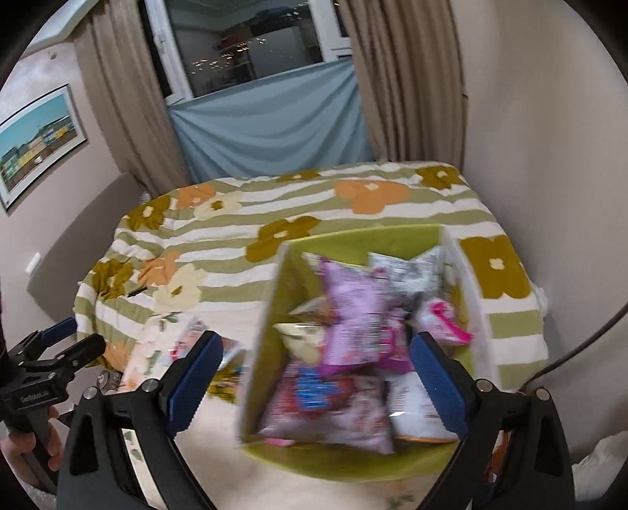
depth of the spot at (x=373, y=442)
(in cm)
Roughly 16.6 cm from the viewpoint.
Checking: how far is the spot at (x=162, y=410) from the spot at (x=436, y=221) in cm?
About 88.4 cm.
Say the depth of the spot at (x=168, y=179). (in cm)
137.8 cm, roughly.
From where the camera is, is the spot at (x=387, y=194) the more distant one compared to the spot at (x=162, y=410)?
yep
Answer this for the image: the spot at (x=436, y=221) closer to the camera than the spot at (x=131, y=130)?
yep
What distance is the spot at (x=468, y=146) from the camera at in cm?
The camera is 104.5 cm from the spot at (x=468, y=146).
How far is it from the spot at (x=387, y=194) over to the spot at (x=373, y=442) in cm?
The distance is about 90.5 cm.
